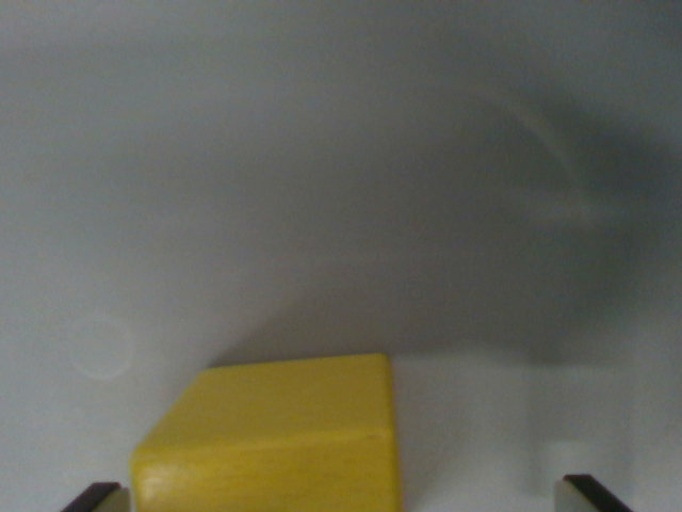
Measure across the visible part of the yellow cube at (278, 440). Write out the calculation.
Real size ≈ 4.3 cm
Opposite edges: (135, 450), (394, 432)
Apparent size = √((394 - 135)² + (450 - 432)²) = 260 px
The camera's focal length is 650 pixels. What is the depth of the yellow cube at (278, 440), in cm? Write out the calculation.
Depth = focal length × real size / apparent size = 650 × 4.3 / 260 = 10.8 cm
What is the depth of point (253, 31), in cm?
13.5
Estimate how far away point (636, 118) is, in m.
0.135
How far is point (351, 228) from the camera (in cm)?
14.1
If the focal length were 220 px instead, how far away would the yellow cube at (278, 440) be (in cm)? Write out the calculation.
Depth = focal length × real size / apparent size = 220 × 4.3 / 260 = 3.6 cm
